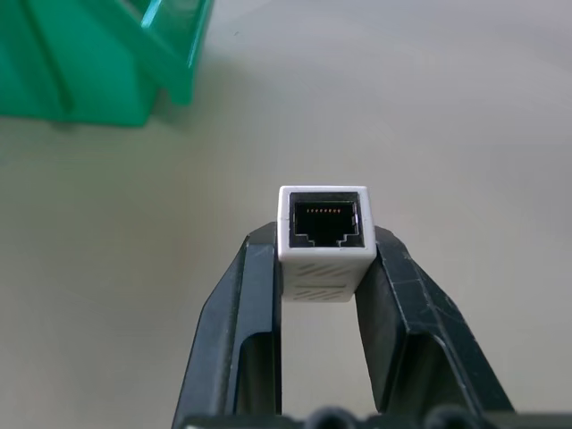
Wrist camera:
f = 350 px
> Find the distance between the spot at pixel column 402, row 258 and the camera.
Depth: 7.4 centimetres.
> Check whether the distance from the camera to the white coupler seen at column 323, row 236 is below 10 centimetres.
Yep.
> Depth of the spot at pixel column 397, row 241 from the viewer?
Roughly 8.0 centimetres.
